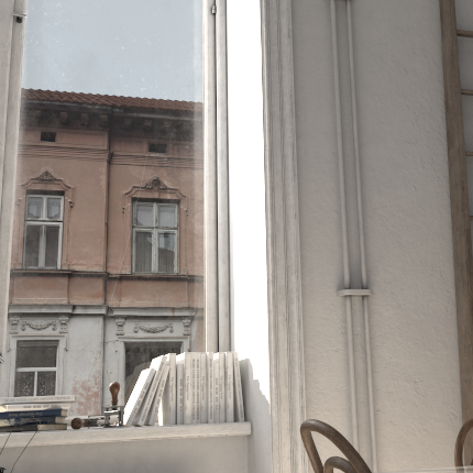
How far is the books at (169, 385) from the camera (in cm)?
349.6
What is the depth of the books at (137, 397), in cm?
343.1
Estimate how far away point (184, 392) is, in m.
3.475
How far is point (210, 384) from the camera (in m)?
3.516
